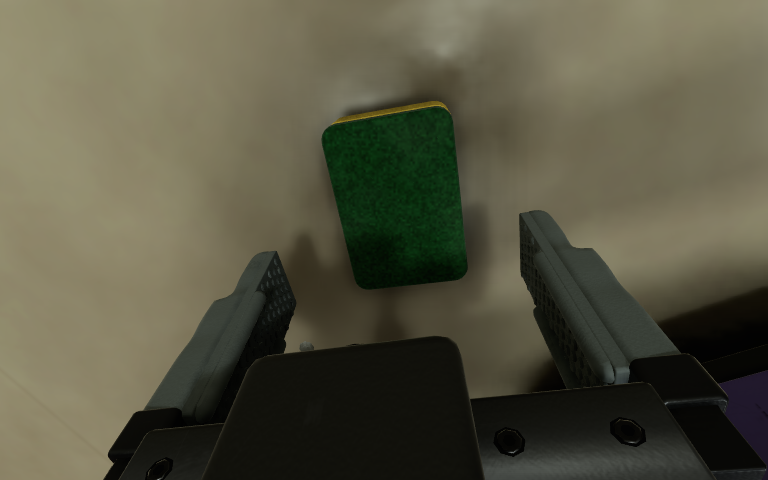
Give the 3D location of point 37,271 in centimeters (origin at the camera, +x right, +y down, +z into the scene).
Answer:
(-24.9, 2.3, 28.0)

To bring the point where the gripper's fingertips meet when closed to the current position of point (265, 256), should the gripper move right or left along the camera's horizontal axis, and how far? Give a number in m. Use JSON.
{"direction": "left", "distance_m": 0.053}

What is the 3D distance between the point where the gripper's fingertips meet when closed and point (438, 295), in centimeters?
11.2

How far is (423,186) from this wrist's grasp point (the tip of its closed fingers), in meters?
0.055

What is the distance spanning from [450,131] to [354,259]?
86mm

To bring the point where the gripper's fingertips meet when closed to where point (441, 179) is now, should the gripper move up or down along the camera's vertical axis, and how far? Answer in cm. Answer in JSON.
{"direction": "up", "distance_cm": 3.9}

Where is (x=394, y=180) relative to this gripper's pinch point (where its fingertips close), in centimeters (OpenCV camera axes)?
(-0.1, -3.9, 3.9)

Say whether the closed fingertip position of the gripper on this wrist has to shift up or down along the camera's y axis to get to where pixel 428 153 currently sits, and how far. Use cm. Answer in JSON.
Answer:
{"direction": "up", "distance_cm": 5.1}

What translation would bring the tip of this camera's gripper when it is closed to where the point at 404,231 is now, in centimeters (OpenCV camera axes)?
(0.5, -1.3, 5.0)

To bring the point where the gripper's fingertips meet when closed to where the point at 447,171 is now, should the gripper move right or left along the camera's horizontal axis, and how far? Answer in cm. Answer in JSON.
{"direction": "right", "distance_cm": 2.5}

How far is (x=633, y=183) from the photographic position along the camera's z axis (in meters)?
0.220

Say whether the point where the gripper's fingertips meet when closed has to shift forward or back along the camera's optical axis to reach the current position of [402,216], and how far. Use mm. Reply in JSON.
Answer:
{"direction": "forward", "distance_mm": 47}

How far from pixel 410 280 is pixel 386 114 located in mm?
91

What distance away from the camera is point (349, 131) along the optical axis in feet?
0.616

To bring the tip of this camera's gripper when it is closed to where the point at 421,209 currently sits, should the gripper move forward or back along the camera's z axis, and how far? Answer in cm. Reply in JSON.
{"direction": "forward", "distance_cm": 4.4}

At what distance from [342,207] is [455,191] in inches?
2.33

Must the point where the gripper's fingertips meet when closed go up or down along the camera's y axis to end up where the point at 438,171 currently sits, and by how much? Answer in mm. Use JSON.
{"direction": "up", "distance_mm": 43}

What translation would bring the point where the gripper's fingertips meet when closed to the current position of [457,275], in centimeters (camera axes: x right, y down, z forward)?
(3.5, 1.1, 5.9)

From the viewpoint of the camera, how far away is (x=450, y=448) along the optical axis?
0.040m

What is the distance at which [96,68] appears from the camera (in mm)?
216
